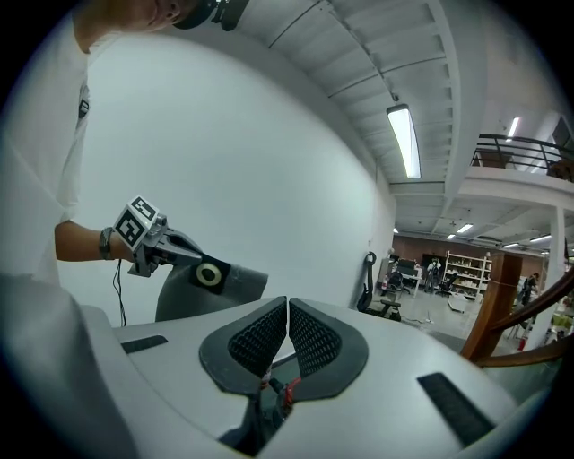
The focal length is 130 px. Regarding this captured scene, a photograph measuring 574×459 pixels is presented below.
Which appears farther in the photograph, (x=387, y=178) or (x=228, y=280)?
(x=387, y=178)

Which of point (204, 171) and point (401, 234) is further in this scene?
point (401, 234)

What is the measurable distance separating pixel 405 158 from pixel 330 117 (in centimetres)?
91.1

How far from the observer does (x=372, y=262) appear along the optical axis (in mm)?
1591

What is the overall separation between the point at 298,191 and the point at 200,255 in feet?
2.320

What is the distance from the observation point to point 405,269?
379.8 centimetres

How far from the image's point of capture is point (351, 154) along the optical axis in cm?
124.2

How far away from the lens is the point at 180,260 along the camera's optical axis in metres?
0.230

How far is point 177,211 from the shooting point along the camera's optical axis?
1.513 feet

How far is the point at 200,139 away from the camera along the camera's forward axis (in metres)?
0.471

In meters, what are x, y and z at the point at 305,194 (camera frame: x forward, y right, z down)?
(0.891, 0.108, -0.235)

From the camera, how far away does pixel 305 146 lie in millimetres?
846

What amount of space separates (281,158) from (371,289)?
174.6 centimetres

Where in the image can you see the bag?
(183,300)

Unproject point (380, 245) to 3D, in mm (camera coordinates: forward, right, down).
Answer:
(2175, 1653, 277)

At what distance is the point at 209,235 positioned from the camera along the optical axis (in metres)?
0.557

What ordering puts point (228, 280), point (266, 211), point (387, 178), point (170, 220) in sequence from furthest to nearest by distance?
point (387, 178) → point (266, 211) → point (170, 220) → point (228, 280)

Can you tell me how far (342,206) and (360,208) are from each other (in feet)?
1.374
